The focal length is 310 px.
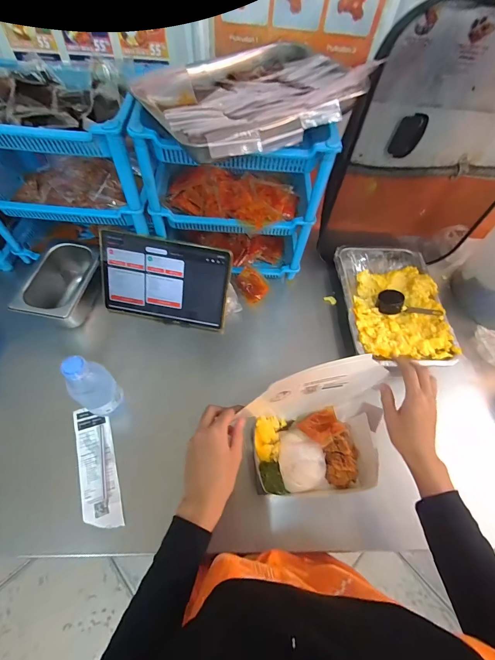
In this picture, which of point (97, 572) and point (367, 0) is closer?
point (367, 0)

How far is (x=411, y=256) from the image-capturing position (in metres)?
0.724

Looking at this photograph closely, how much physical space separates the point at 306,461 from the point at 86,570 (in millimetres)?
1108

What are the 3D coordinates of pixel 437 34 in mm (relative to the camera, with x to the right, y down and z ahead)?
(318, -495, 512)

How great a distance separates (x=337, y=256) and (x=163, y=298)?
40.3 cm

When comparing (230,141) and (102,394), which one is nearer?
(230,141)

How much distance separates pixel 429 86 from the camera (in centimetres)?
57.0

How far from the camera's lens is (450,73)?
55.4 centimetres

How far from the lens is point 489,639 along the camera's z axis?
0.334m

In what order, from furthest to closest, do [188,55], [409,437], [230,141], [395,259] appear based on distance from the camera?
[395,259], [188,55], [409,437], [230,141]

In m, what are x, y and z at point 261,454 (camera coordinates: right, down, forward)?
(0.023, 0.206, 0.504)

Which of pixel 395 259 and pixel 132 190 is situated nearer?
pixel 132 190

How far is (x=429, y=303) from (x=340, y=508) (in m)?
0.517

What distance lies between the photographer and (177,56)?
0.546 metres

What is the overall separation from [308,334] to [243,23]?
593mm

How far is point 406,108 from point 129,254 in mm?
614

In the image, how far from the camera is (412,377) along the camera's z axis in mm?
450

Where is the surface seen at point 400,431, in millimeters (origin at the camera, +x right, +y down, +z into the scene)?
(217, 144, 434)

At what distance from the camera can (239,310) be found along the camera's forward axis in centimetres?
67.0

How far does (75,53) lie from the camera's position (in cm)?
53.3

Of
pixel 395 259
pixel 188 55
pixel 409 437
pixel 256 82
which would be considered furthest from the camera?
pixel 395 259

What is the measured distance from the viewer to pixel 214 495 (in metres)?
0.365

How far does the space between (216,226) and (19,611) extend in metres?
1.374
